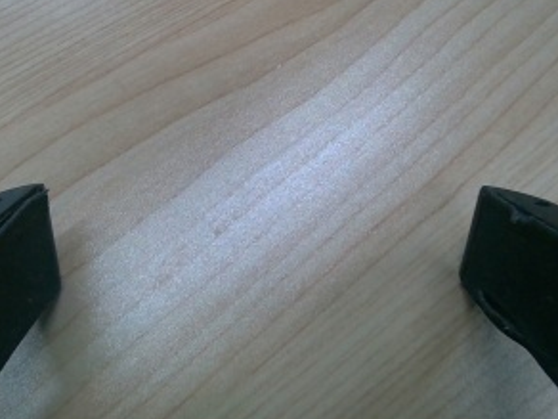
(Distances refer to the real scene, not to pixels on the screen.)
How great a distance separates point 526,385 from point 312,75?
9.8 centimetres

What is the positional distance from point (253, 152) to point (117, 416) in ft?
0.246

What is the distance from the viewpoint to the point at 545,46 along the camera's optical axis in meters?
0.138

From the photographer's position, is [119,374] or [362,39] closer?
[119,374]

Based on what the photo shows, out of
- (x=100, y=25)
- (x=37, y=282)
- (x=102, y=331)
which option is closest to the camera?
(x=37, y=282)

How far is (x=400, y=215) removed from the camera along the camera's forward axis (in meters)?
0.117

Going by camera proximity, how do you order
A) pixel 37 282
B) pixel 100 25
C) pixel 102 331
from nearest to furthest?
pixel 37 282 < pixel 102 331 < pixel 100 25

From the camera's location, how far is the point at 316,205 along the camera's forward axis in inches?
4.52

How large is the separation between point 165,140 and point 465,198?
8.5 cm

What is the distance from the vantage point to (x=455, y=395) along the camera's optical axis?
103 millimetres

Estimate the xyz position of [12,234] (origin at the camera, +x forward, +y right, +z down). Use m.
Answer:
(0.070, -0.048, 0.004)

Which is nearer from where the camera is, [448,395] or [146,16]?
[448,395]

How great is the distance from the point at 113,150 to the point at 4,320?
0.058 meters

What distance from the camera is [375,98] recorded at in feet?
0.413

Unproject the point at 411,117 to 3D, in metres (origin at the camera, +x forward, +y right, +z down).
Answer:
(0.126, 0.038, -0.027)

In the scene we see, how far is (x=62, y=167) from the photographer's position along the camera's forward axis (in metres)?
0.110

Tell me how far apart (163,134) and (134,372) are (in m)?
0.063

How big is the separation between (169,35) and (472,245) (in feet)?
0.337

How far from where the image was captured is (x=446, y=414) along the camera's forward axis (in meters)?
0.101

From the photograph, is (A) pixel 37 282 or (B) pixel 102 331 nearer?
(A) pixel 37 282

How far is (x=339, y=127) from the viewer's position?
0.402 feet

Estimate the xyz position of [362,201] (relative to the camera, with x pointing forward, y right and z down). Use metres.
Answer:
(0.117, 0.022, -0.002)

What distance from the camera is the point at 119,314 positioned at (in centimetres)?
10.0
